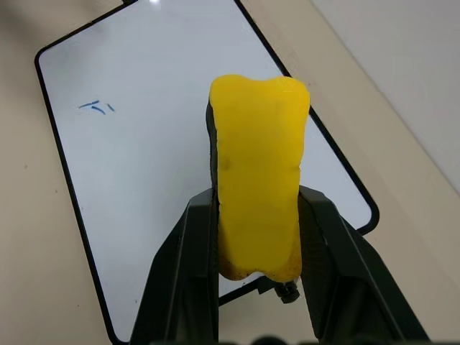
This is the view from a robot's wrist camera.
The physical length of the yellow block seen at (x=259, y=115) comes to roughly 59mm.
Side to side, the width of the yellow block seen at (x=259, y=115) is about 25mm.
The image puts the yellow block seen at (x=259, y=115) at a depth of 90mm.
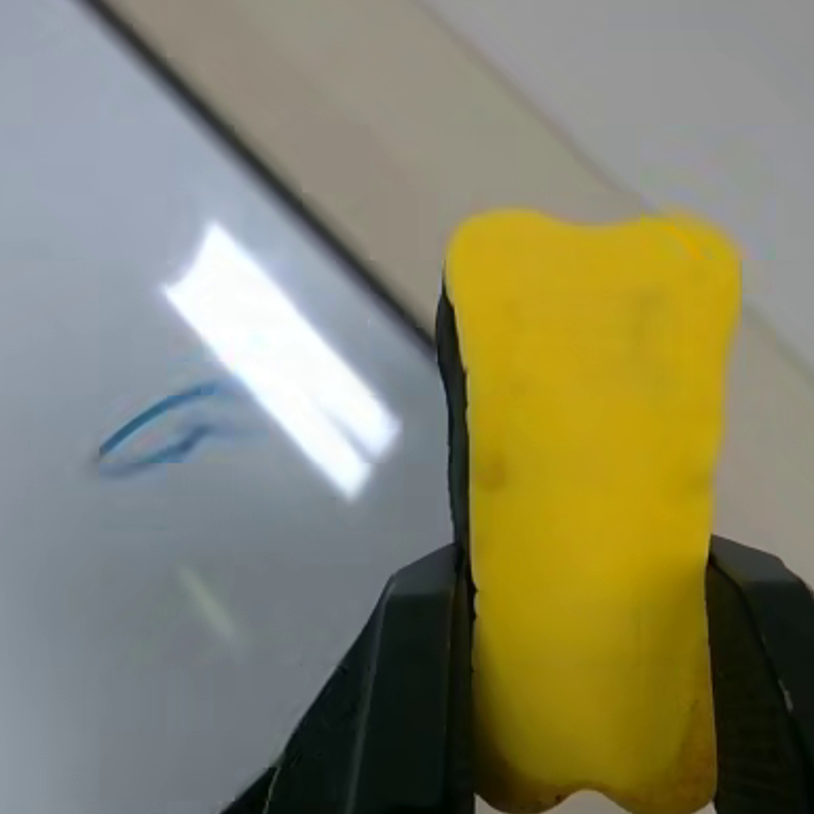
The image puts the yellow block seen at (x=597, y=328) at a depth of 94mm.
